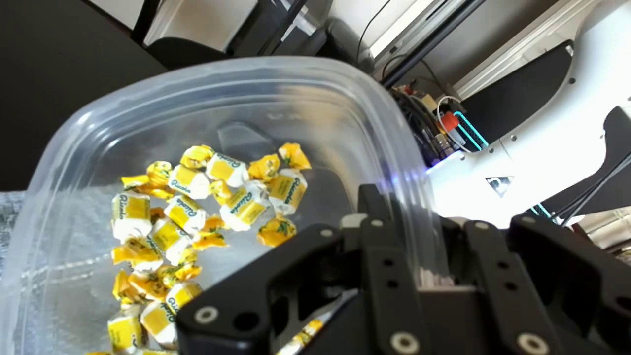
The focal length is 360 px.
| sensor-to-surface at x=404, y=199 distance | 143 millimetres. |
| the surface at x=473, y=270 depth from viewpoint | 98 millimetres. |
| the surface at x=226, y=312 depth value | 87 millimetres. |
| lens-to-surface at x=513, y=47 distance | 1922 millimetres. |
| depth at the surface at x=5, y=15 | 321 millimetres. |
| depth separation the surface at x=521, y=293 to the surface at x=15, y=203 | 149 millimetres. |
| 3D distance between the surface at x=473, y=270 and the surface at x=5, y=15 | 424 millimetres. |
